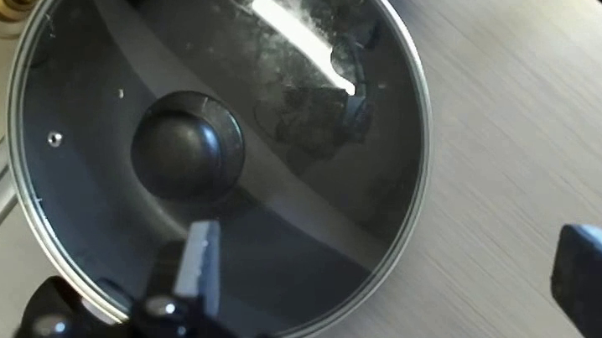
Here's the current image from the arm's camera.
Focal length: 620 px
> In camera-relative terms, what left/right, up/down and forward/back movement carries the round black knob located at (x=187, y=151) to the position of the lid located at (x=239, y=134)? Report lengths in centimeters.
2.3 cm right, then 0.9 cm up, then 1.8 cm forward
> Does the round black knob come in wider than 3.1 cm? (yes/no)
yes
